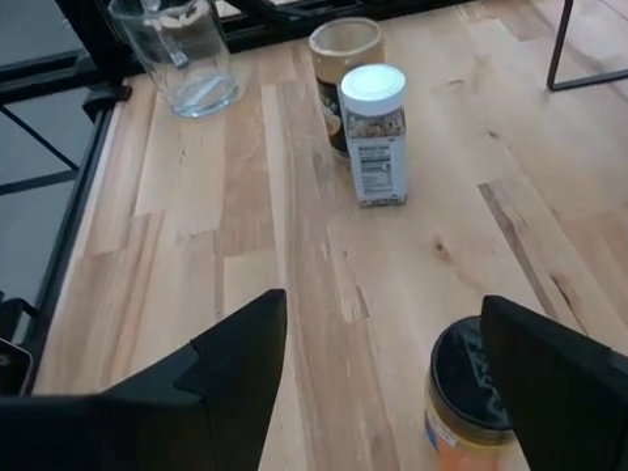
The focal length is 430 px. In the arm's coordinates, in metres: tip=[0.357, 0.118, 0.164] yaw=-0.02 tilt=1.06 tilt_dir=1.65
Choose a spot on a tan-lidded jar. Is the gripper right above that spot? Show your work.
Tan-lidded jar: at (347, 41)
Where the gripper would land: (418, 462)
Gap right in the image: about -0.023 m
Gap up in the image: about 0.286 m
Image right, in the arm's axes = (cos(yaw), sin(yaw)) = (cos(-0.02), sin(-0.02)) = (1.000, -0.020)
Image up, in the arm's axes = (-sin(yaw), cos(yaw)) = (0.020, 1.000)
Move = gap right * image right + gap up * image up = -0.023 * (1.000, -0.020) + 0.286 * (0.020, 1.000) = (-0.017, 0.286) m
Goal = tip + move = (0.357, 0.118) + (-0.017, 0.286) = (0.340, 0.404) m
Distance to move = sqrt((-0.017)^2 + 0.286^2) = 0.287 m
Lined up (within 0.02 m)? 0.287 >= 0.02, so no
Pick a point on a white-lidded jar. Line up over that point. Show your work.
White-lidded jar: at (373, 85)
Where the gripper would land: (418, 462)
Gap right in the image: about -0.004 m
Gap up in the image: about 0.209 m
Image right, in the arm's axes = (cos(yaw), sin(yaw)) = (cos(-0.02), sin(-0.02)) = (1.000, -0.020)
Image up, in the arm's axes = (-sin(yaw), cos(yaw)) = (0.020, 1.000)
Move = gap right * image right + gap up * image up = -0.004 * (1.000, -0.020) + 0.209 * (0.020, 1.000) = (0.000, 0.209) m
Goal = tip + move = (0.357, 0.118) + (0.000, 0.209) = (0.357, 0.327) m
Distance to move = sqrt(0.000^2 + 0.209^2) = 0.209 m
Lined up before the move (within 0.02 m)? 0.209 >= 0.02, so no
